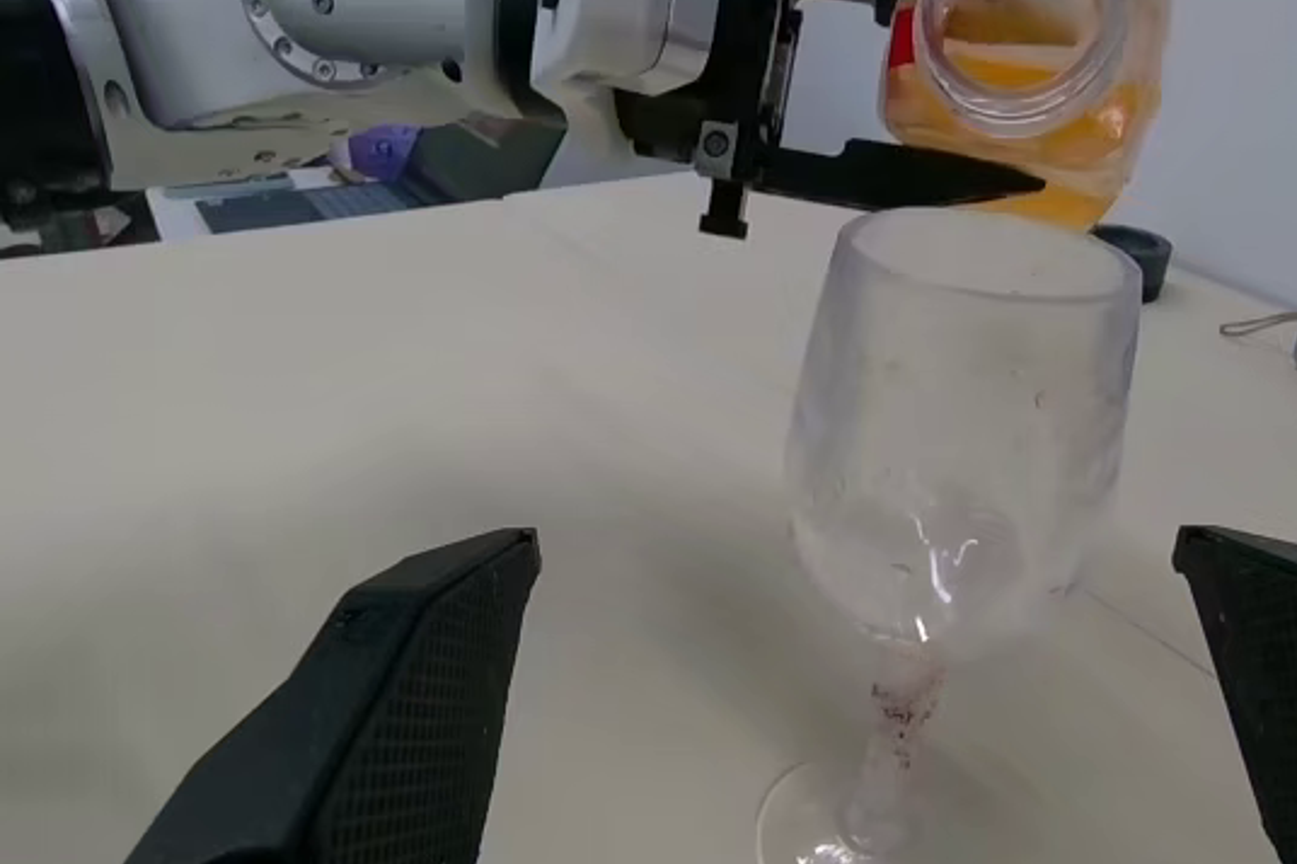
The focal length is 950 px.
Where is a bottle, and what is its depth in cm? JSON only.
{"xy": [1029, 30], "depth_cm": 20.8}
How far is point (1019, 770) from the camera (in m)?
0.298
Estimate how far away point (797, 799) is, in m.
0.284
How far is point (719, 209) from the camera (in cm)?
28.0
